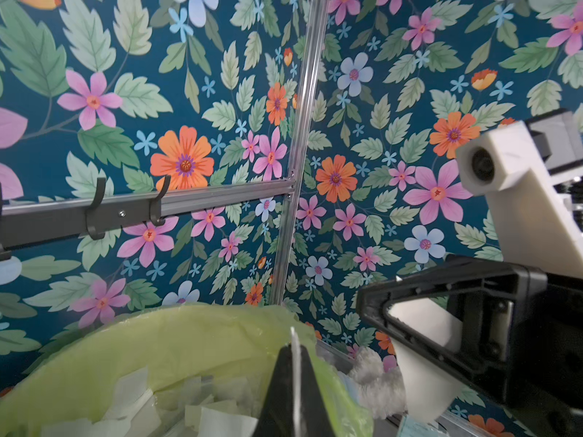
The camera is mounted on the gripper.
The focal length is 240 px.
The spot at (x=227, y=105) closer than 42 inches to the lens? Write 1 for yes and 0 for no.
1
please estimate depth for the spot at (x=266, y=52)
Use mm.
511 millimetres
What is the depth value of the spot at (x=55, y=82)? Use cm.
26.5 centimetres
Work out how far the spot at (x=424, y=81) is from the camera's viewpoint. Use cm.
53.6 centimetres
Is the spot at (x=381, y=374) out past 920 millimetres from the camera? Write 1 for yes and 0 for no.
0
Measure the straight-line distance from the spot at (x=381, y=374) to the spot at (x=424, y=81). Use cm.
60.5 centimetres
